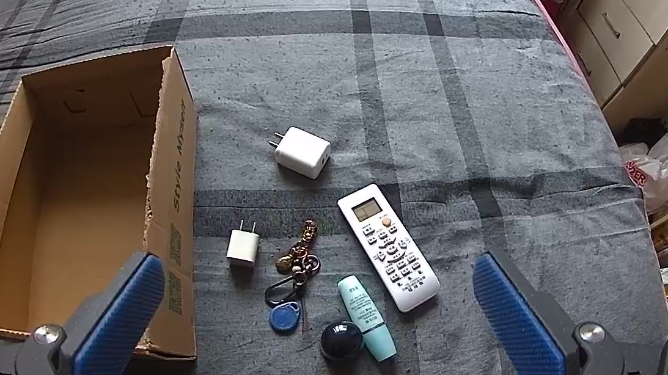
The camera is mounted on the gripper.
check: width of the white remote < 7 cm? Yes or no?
Yes
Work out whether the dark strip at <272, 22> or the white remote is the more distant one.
The dark strip
